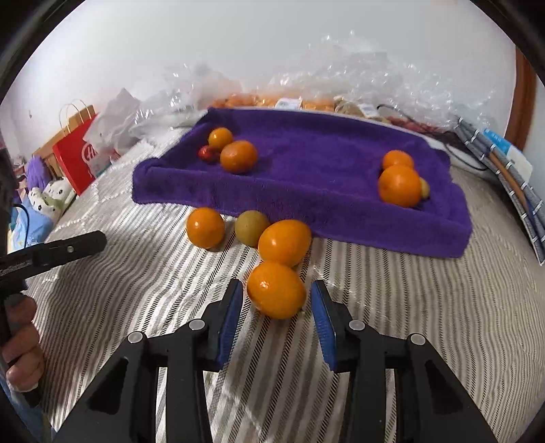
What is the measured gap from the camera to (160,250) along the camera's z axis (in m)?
0.163

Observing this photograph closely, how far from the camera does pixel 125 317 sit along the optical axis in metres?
0.118

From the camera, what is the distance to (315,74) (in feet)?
1.162

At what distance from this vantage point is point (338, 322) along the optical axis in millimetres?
79

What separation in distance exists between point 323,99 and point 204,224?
1.163 ft

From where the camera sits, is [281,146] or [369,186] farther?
[281,146]

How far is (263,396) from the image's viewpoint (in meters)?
0.089

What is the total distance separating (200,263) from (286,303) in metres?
0.083

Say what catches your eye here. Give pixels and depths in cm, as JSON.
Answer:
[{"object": "small red fruit", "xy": [206, 152], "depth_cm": 23.4}, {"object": "striped bedspread", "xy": [136, 272], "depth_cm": 14.8}, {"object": "purple towel", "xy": [306, 170], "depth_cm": 22.6}, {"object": "greenish fruit", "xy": [251, 227], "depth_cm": 15.1}]

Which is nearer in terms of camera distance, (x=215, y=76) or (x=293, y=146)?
(x=293, y=146)

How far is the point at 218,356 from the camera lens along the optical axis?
0.211 feet

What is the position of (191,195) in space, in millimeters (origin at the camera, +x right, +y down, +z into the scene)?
(-82, -35, 190)

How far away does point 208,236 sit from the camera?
14.7 centimetres

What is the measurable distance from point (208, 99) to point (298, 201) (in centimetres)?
32.4

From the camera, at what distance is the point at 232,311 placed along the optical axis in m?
0.091

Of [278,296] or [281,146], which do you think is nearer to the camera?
[278,296]

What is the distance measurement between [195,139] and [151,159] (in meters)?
0.074

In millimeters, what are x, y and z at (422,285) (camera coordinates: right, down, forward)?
(113, 41, 130)
